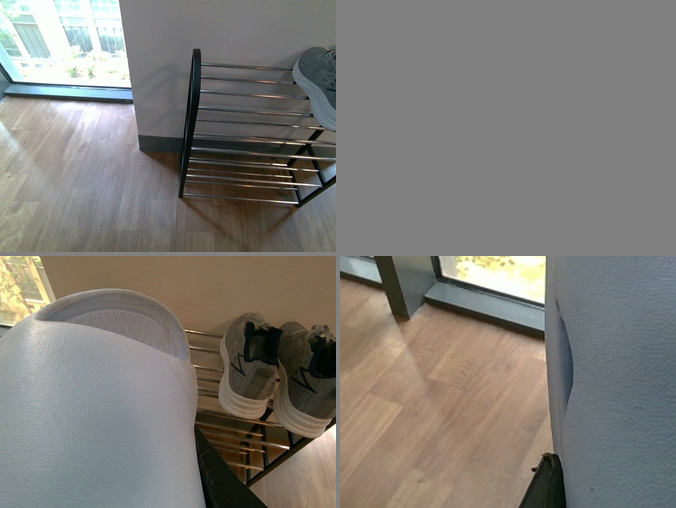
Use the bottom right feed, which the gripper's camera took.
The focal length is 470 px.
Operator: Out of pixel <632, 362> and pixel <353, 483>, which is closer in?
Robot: Pixel <632, 362>
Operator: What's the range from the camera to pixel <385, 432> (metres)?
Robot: 1.016 m
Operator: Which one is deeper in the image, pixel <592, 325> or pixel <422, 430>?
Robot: Pixel <422, 430>
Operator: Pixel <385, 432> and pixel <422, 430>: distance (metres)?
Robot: 0.078 m
